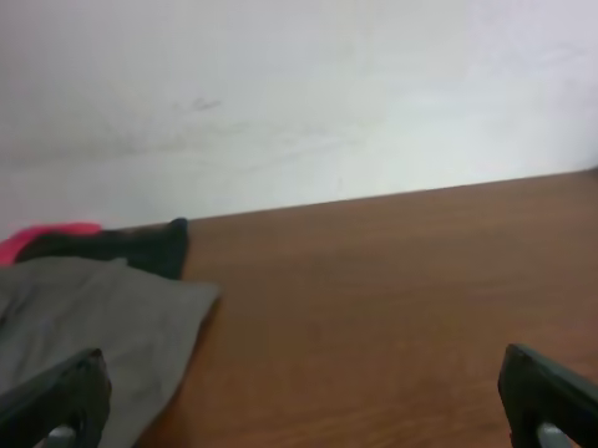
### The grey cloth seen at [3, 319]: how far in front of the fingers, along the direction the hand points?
about 0.203 m

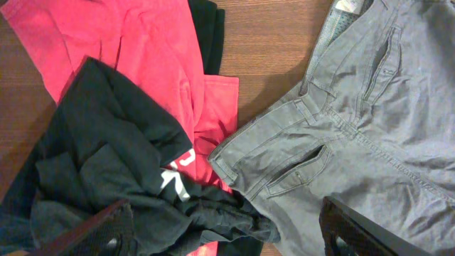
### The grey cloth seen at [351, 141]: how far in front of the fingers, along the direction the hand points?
about 0.258 m

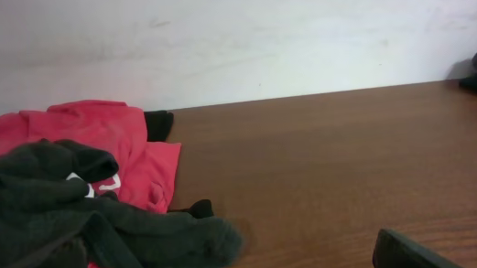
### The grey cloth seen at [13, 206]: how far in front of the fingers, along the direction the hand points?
about 0.117 m

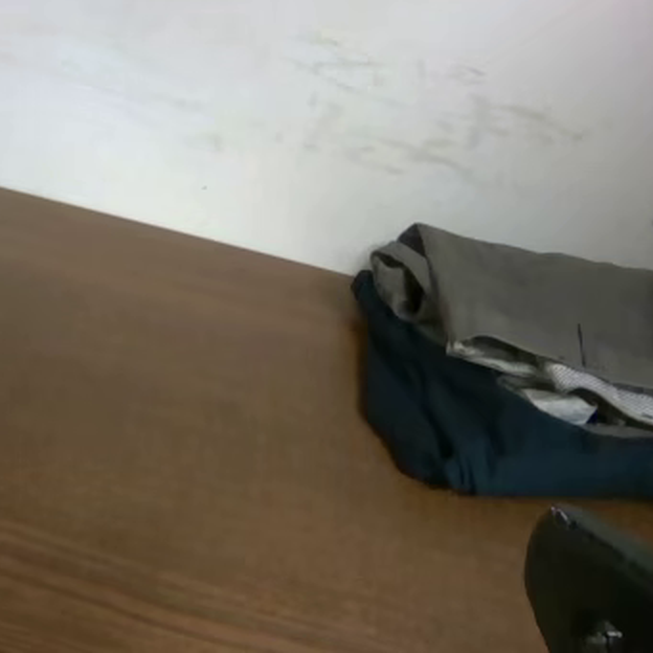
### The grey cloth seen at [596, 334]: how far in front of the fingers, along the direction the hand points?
about 0.310 m

